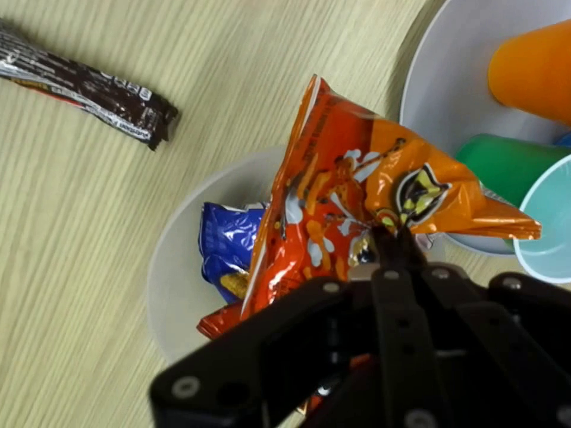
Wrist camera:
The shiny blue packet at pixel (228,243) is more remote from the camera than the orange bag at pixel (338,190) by 0.135 meters.
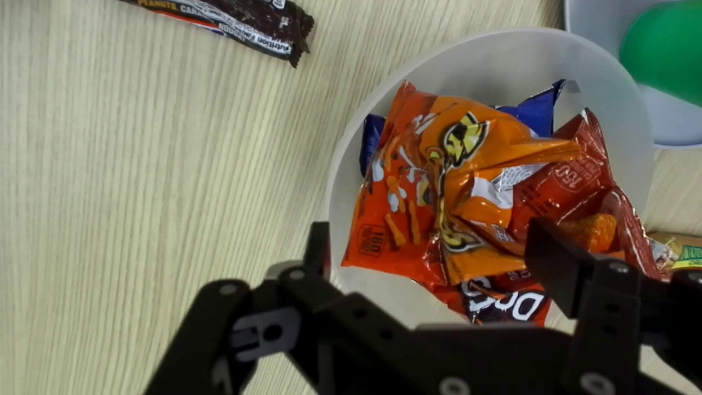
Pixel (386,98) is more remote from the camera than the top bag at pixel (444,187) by 0.035 meters.
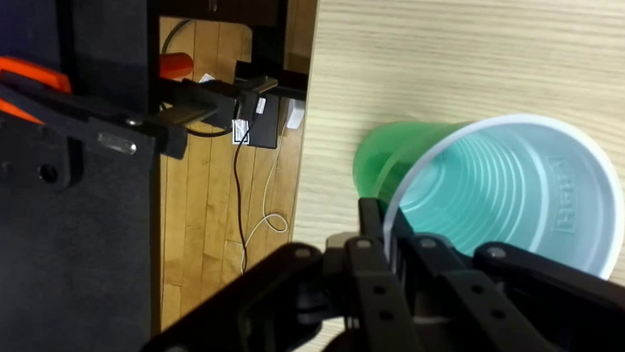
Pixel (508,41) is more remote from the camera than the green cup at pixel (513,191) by 0.056 meters.
